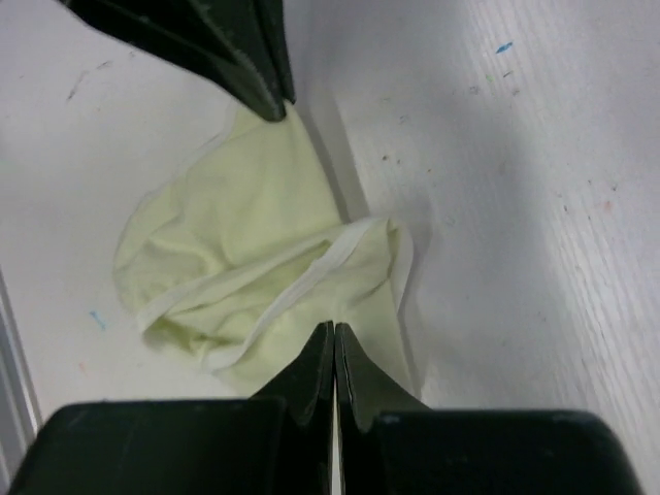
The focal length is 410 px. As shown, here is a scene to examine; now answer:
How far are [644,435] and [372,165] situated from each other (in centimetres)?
15.2

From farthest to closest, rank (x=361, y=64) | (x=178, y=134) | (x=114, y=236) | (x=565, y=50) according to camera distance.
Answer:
(x=114, y=236)
(x=178, y=134)
(x=361, y=64)
(x=565, y=50)

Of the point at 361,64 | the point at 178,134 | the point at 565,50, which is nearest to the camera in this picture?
the point at 565,50

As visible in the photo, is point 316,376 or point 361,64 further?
point 361,64

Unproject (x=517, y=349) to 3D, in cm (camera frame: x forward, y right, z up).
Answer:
(16.7, 7.4, -3.9)

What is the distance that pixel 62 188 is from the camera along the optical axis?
0.261m

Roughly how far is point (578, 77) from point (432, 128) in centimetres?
5.6

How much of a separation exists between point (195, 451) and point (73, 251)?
0.921 feet

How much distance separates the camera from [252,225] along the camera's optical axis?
189 millimetres

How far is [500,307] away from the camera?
6.62 inches

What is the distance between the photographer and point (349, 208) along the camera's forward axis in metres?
0.190

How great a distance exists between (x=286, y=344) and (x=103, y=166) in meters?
0.165

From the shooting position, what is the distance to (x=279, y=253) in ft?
0.591

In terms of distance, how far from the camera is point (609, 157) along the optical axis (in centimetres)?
15.0

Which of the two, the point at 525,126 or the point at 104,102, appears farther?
the point at 104,102

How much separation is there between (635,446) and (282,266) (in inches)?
6.19

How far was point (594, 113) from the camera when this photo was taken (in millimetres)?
151

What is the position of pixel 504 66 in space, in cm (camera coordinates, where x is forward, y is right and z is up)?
(16.1, 6.7, 7.5)

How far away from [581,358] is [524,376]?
0.023 m

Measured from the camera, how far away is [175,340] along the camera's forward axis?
7.85 inches

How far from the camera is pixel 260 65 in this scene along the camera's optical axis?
135 mm

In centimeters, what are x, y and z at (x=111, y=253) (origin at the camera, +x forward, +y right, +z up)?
(24.8, -14.0, 0.1)

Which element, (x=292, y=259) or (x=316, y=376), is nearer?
(x=316, y=376)
